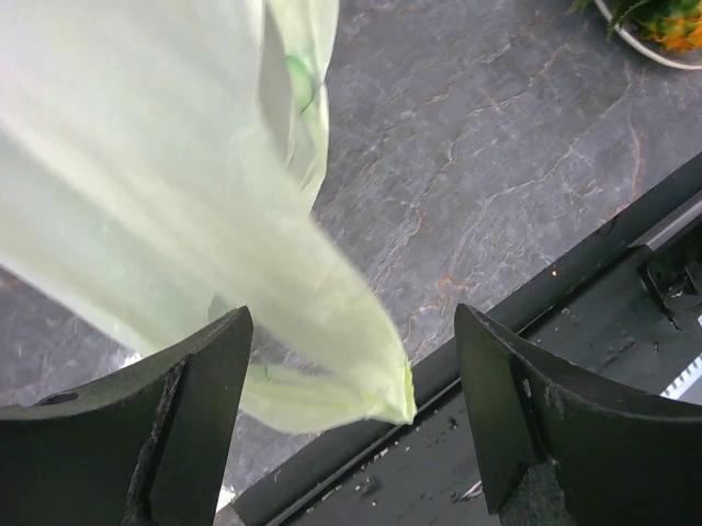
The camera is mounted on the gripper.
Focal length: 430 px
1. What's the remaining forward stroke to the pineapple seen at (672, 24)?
about 30.0 cm
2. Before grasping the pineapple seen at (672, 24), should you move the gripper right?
yes
